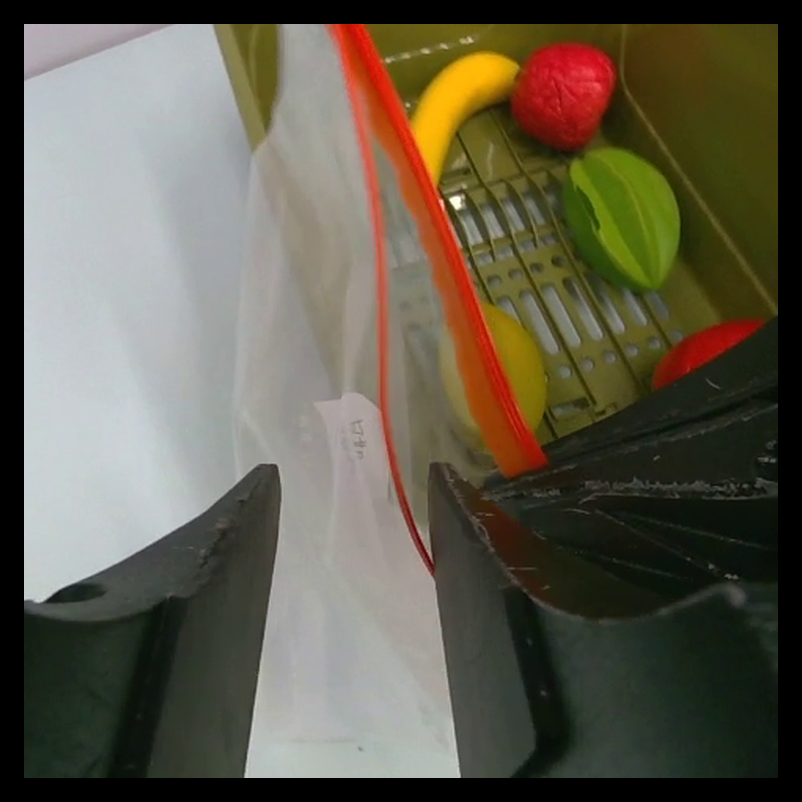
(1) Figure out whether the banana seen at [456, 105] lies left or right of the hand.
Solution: right
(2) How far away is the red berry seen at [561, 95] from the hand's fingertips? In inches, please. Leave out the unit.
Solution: 14.5
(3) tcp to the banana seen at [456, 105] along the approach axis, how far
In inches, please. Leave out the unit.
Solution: 14.1
